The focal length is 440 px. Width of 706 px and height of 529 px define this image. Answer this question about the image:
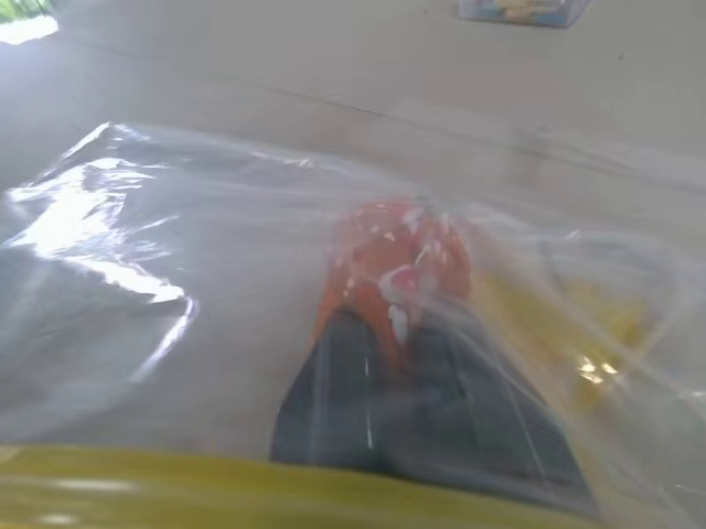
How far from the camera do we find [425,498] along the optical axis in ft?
0.205

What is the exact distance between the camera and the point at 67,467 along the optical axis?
0.226ft

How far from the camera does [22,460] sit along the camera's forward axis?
7.0 cm

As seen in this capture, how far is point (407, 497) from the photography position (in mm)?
62

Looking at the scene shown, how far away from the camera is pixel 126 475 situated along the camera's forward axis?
6.7cm

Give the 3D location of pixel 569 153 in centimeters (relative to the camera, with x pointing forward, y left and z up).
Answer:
(19.7, -10.2, 5.1)

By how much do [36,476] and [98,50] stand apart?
16.99 inches

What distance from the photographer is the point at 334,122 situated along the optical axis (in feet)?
0.769

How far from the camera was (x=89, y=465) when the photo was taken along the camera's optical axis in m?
0.069

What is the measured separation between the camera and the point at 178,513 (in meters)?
0.061

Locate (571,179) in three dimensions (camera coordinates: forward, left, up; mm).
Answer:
(181, -95, 36)

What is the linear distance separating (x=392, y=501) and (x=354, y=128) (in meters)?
0.197

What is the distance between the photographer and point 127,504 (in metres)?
0.062

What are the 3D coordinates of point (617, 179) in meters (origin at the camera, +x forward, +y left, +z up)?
(0.180, -0.113, 0.036)

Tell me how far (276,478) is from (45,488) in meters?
0.035
